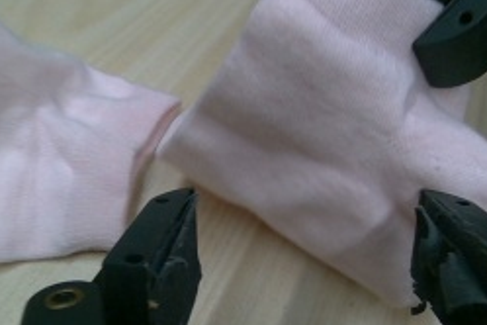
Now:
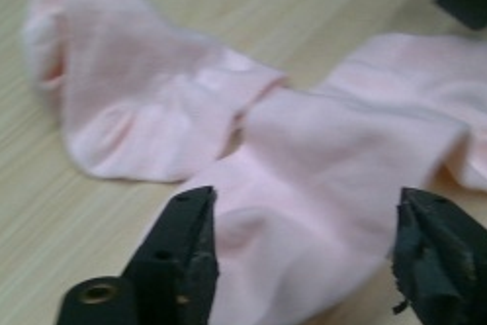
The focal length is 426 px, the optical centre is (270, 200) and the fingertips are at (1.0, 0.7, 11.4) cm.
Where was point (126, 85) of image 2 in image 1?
out of view
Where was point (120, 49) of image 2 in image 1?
out of view
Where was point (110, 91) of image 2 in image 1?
out of view
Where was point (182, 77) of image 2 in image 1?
[48, 110]
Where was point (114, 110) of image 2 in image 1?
out of view
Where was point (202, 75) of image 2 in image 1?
[74, 106]
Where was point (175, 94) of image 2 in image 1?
[42, 134]
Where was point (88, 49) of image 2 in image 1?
out of view
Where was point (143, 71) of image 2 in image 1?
out of view
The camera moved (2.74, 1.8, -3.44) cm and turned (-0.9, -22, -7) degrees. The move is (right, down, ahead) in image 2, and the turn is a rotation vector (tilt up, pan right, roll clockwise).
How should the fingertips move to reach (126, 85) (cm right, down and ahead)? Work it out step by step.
Same point in image 1: out of view, so can't triangulate
Estimated depth ≈ 18.2 cm
Right of the camera = (x - centre x) × depth / focal length = (126 - 270) × 18.2 / 426 = -6.2 cm
Down from the camera = (y - centre y) × depth / focal length = (85 - 200) × 18.2 / 426 = -4.9 cm
From the fingertips = (right, down, depth) - fingertips = (-6.2, -4.9, 18.2) - (1.0, 0.7, 11.4) = (-7.2, -5.6, 6.8) cm
Between the fingers? no
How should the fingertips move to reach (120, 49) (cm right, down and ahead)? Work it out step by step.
Same point in image 1: out of view, so can't triangulate
Estimated depth ≈ 17.2 cm
Right of the camera = (x - centre x) × depth / focal length = (120 - 270) × 17.2 / 426 = -6.1 cm
Down from the camera = (y - centre y) × depth / focal length = (49 - 200) × 17.2 / 426 = -6.1 cm
From the fingertips = (right, down, depth) - fingertips = (-6.1, -6.1, 17.2) - (1.0, 0.7, 11.4) = (-7.1, -6.8, 5.8) cm
Between the fingers? no
